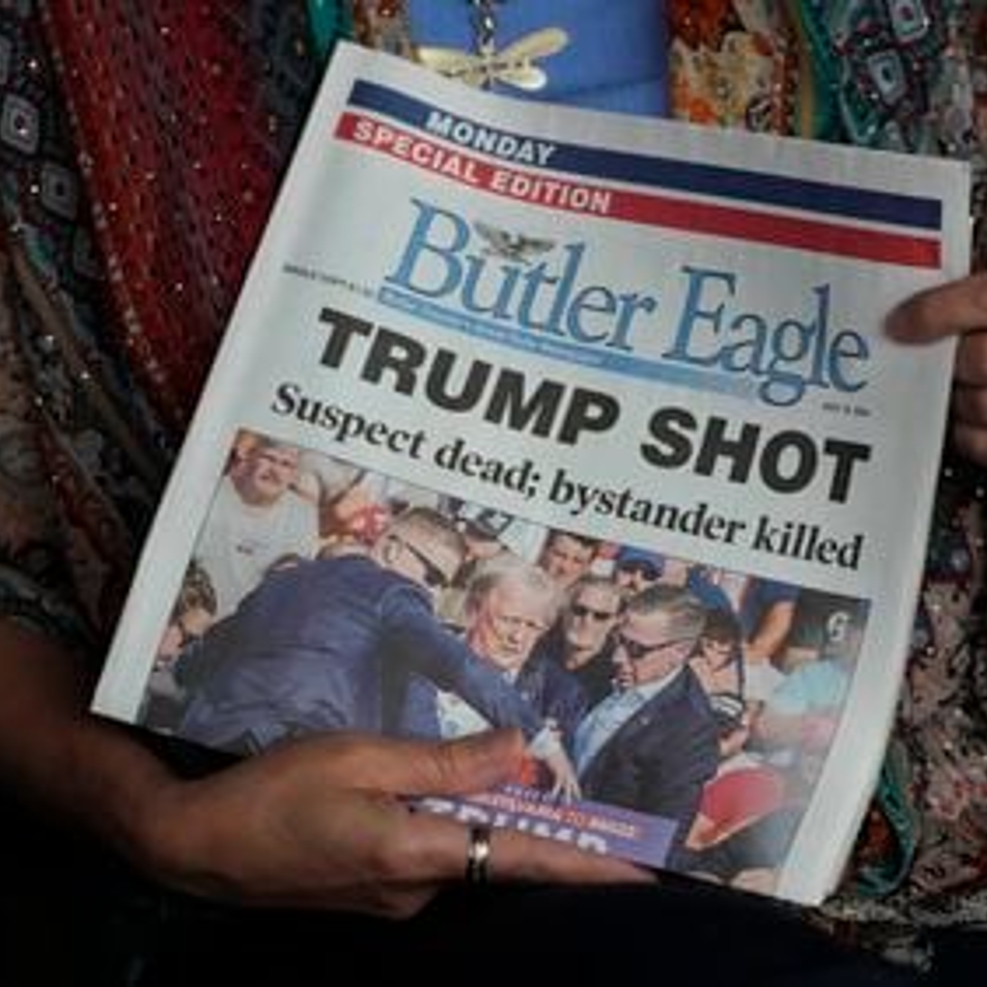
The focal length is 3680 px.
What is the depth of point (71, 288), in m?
1.49
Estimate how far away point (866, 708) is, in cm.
137.5
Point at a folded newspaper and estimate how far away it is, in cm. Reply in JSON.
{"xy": [565, 467], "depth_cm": 138.7}
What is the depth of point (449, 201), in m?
1.42
